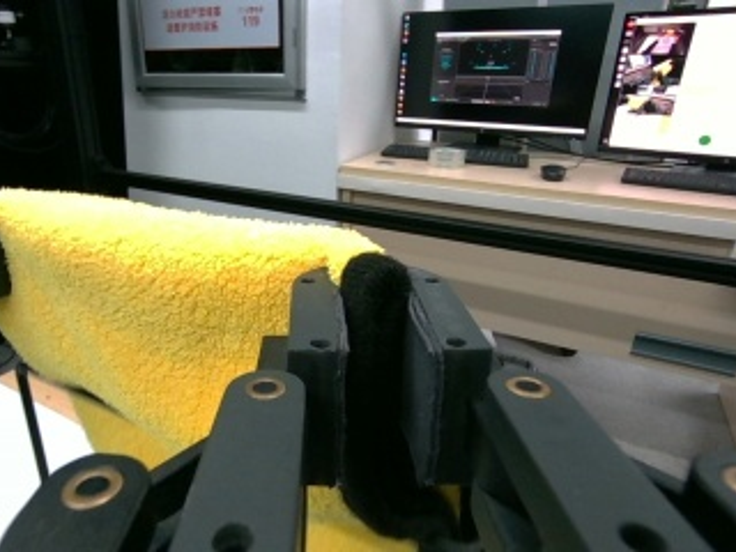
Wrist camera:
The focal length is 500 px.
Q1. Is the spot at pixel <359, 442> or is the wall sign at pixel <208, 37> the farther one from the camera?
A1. wall sign at pixel <208, 37>

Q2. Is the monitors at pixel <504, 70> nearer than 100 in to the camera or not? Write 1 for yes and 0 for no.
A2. 1

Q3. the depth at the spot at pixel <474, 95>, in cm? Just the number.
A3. 160.9

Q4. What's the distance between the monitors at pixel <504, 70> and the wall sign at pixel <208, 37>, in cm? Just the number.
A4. 89.0

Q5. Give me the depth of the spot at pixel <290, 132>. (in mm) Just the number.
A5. 1428

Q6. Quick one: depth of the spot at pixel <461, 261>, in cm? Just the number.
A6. 139.7

